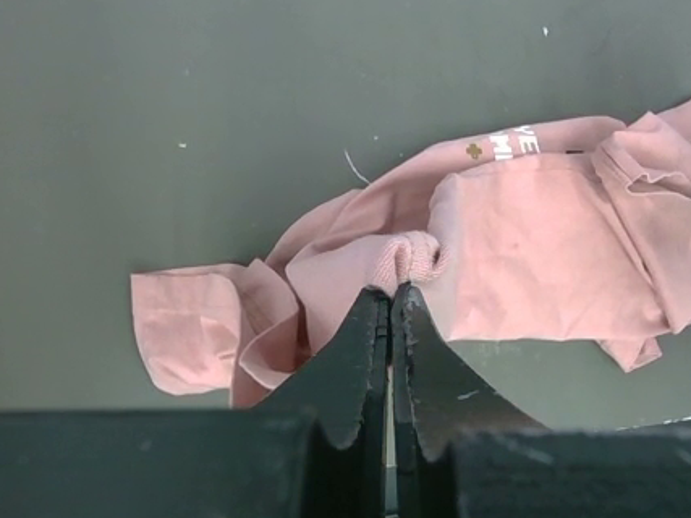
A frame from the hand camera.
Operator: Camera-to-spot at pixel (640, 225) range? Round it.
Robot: Roughly 41 centimetres
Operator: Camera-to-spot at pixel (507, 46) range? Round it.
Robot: Roughly 46 centimetres
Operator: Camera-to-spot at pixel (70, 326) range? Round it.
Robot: Roughly 41 centimetres
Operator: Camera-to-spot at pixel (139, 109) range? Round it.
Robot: Roughly 42 centimetres
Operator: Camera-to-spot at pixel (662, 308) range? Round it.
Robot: Roughly 43 centimetres
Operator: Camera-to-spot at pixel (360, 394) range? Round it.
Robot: Roughly 9 centimetres
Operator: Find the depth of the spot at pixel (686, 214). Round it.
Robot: Roughly 41 centimetres
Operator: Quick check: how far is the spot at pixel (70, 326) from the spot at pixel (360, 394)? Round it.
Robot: Roughly 37 centimetres
